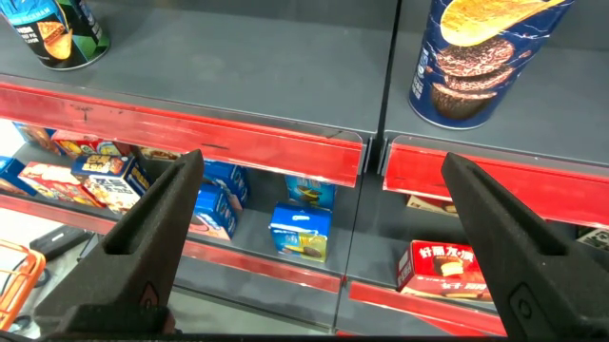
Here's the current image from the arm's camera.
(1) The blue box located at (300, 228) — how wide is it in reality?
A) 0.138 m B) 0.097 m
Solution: B)
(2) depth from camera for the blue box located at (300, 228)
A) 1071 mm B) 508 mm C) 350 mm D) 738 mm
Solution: B)
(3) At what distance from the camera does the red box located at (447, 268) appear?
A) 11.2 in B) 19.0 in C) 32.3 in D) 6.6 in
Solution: B)
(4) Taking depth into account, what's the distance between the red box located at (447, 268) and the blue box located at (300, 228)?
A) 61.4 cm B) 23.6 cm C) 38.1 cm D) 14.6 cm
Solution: B)
